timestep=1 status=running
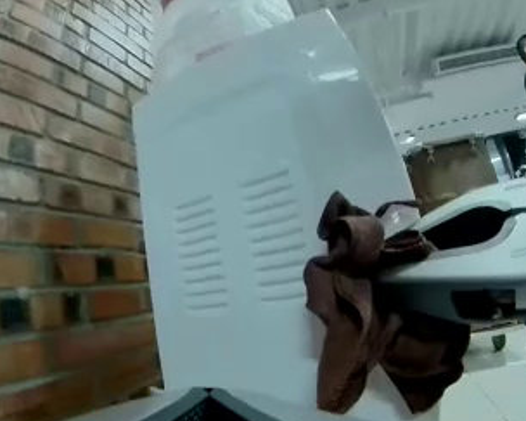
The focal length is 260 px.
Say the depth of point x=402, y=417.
Looks like 0.165 m.
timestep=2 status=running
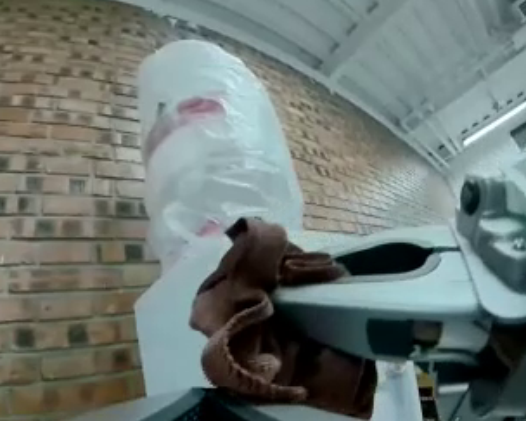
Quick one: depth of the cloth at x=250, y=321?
Roughly 0.106 m.
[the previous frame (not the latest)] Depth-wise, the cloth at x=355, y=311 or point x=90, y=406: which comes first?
Pretty sure it's the cloth at x=355, y=311.
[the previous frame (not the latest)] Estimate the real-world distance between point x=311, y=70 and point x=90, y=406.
Roughly 0.502 m.
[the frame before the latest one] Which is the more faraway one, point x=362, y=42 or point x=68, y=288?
Point x=362, y=42 is further away.
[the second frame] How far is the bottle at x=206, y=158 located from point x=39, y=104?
0.657 m or so.
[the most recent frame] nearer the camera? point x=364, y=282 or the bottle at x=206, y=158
Closer: point x=364, y=282
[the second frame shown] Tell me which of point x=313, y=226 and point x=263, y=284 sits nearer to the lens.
It's point x=263, y=284.
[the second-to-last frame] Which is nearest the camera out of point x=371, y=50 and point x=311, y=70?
Point x=311, y=70 is nearer the lens.
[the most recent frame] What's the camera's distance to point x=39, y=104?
Looks like 0.573 m.
